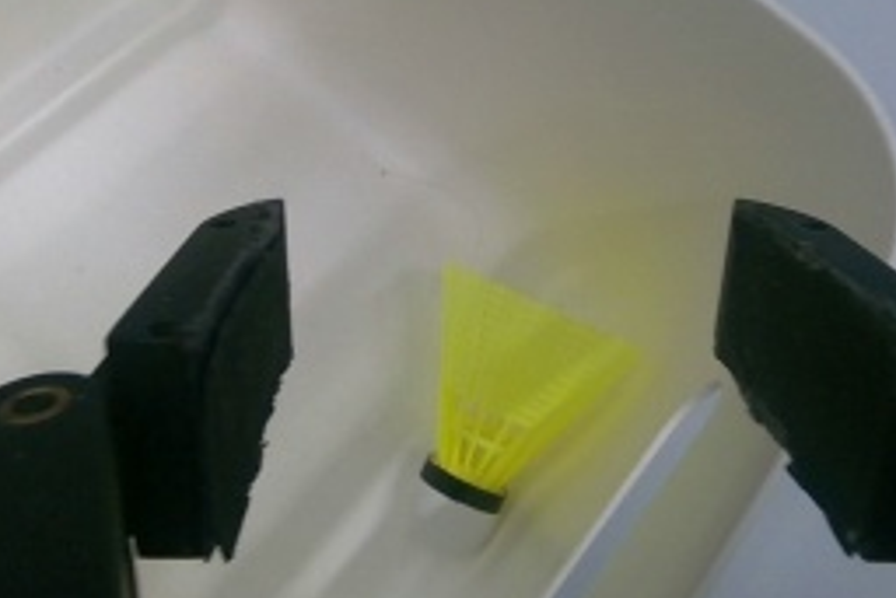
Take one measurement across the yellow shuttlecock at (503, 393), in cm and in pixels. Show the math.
Actual span ≈ 6.1 cm
Edges: (456, 497), (544, 307)
Apparent span = √((544 - 456)² + (497 - 307)²) = 209 px
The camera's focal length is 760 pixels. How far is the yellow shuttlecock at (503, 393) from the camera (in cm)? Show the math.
Depth = focal length · actual span / apparent span = 760 · 6.1 / 209 = 22.2 cm
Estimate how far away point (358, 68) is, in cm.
27.6
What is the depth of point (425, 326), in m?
0.262
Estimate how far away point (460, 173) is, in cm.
27.3
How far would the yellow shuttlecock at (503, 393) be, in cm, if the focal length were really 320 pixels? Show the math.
Depth = focal length · actual span / apparent span = 320 · 6.1 / 209 = 9.3 cm
